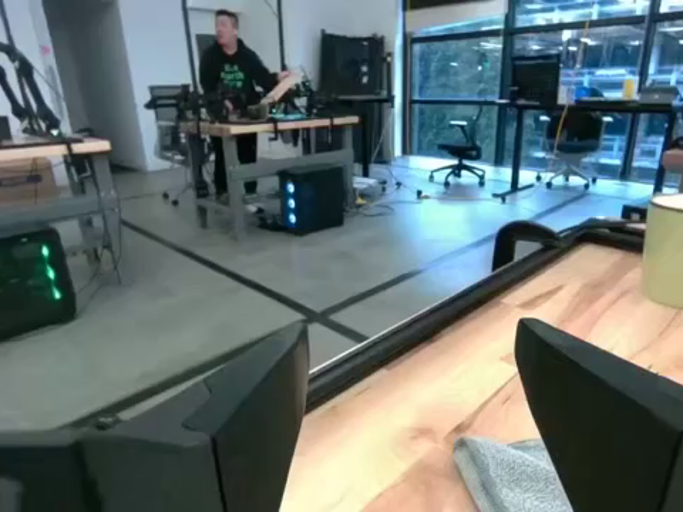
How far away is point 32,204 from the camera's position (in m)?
2.497

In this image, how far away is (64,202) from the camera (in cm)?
256.7

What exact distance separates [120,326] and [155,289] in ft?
1.429

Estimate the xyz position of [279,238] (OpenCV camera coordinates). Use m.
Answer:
(-0.473, -0.137, 3.612)

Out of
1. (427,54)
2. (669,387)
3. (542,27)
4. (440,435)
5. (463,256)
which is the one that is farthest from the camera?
(427,54)

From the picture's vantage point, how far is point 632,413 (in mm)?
63

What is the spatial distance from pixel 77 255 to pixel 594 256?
3.382 metres

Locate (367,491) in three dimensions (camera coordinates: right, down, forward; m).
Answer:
(0.017, 0.153, 0.297)

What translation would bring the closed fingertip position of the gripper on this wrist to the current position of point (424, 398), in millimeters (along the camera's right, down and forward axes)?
(54, 100, 275)

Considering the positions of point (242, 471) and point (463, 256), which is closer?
point (242, 471)

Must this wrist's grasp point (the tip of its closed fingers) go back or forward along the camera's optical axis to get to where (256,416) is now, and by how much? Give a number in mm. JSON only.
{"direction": "back", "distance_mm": 36}

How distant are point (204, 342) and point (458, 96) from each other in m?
4.285

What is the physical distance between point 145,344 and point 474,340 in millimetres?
2046

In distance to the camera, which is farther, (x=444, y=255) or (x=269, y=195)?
(x=269, y=195)

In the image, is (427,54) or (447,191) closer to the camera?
(447,191)

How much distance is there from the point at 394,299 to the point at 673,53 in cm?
361.5

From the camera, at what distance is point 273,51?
520.2 centimetres

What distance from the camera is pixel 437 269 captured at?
290.6 cm

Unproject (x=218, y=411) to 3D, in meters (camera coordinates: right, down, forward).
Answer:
(-0.017, 0.022, 0.065)

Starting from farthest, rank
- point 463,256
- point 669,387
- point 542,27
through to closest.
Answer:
point 542,27 > point 463,256 > point 669,387

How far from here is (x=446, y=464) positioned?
315 millimetres

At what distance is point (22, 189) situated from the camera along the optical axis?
358.4 cm

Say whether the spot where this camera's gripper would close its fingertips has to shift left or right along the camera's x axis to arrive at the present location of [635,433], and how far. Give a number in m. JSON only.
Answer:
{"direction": "right", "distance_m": 0.026}

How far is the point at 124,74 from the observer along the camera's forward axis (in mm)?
5447

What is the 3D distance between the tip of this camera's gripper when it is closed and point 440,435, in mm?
266

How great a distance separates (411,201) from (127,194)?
3.136m

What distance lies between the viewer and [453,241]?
11.155 feet
